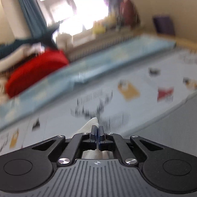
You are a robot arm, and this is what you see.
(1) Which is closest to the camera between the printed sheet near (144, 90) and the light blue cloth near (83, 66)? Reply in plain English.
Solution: It's the printed sheet.
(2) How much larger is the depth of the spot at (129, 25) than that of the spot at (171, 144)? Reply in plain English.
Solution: Approximately 905 millimeters.
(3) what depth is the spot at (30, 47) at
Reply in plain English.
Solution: The camera is 804 millimeters from the spot at (30, 47).
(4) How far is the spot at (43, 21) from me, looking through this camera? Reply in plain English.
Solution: Its depth is about 1446 millimeters.
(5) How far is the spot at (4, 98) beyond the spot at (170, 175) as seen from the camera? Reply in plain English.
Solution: I'd say 713 millimeters.
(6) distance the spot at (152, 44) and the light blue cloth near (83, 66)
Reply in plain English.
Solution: About 539 millimeters apart.
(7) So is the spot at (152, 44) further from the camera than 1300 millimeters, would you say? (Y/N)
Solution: N
